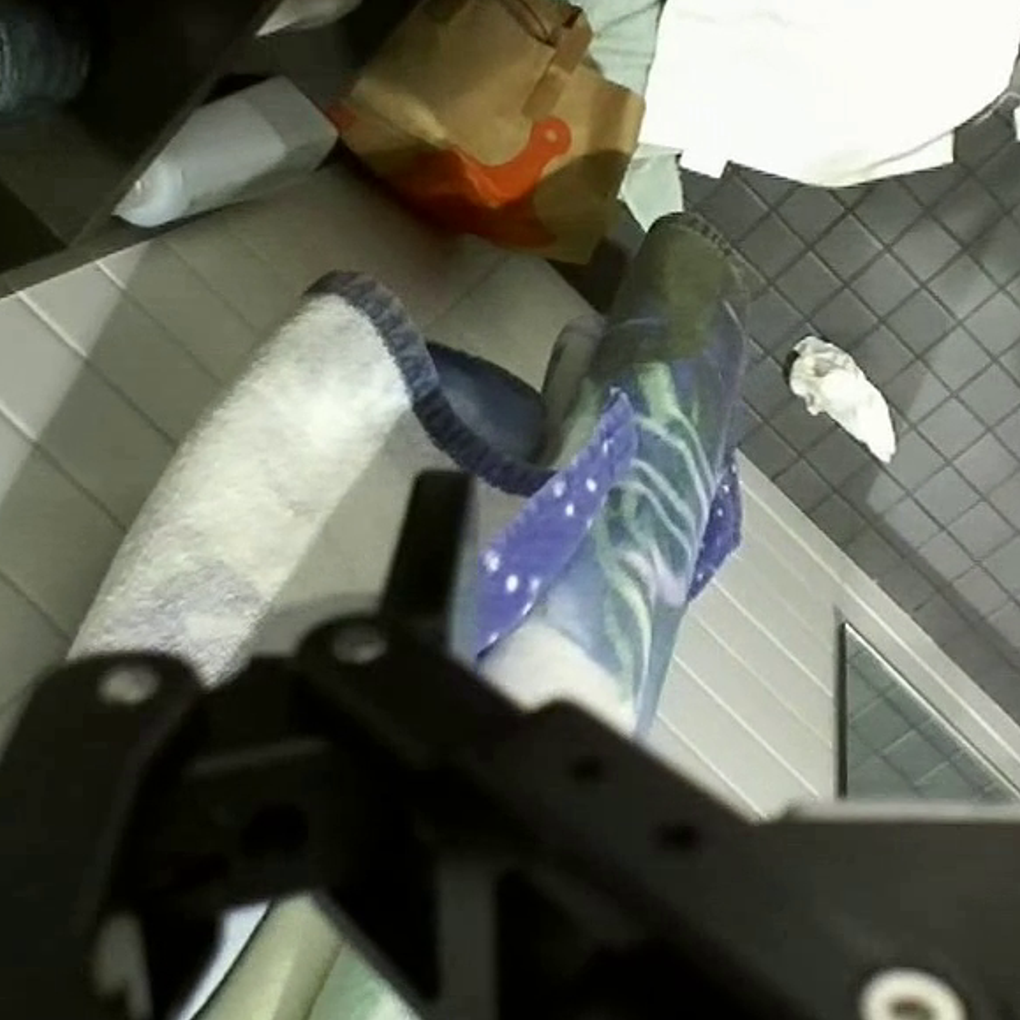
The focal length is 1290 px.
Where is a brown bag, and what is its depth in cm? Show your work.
Location: (495, 92)
Edges: (396, 29), (618, 206)
Apparent size = √((618 − 396)² + (206 − 29)²) = 284 px
Actual size ≈ 21.5 cm
Distance = focal length × actual size / apparent size = 1290 × 21.5 / 284 = 97.7 cm
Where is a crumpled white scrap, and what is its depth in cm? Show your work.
Location: (842, 399)
Edges: (788, 355), (896, 429)
Apparent size = √((896 − 788)² + (429 − 355)²) = 131 px
Actual size ≈ 13.6 cm
Distance = focal length × actual size / apparent size = 1290 × 13.6 / 131 = 133.9 cm
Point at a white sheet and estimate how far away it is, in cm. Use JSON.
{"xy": [846, 20], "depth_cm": 116.0}
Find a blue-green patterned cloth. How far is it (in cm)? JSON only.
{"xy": [668, 462], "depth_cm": 57.1}
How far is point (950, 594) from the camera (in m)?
1.392
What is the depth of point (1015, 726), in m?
1.428
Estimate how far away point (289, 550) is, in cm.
45.4
